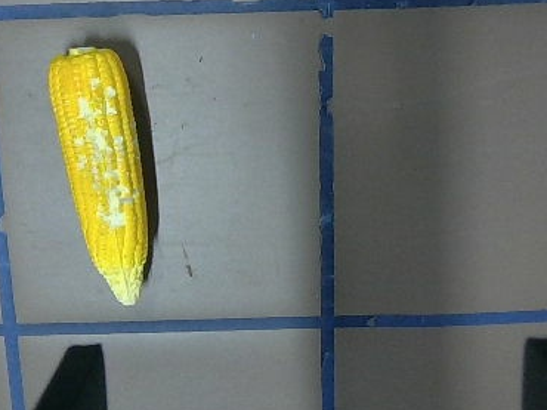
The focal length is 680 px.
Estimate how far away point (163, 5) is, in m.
0.469
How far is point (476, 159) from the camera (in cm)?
49.0
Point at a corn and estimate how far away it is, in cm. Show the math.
Position in the image: (89, 86)
Endpoints: (81, 47), (126, 304)
Span in the image = sqrt((126 - 81)^2 + (304 - 47)^2) = 261 px
Physical span ≈ 18.6 cm
Distance = focal length * physical span / span in the image = 680 * 18.6 / 261 = 48.5 cm
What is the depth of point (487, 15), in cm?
46.9
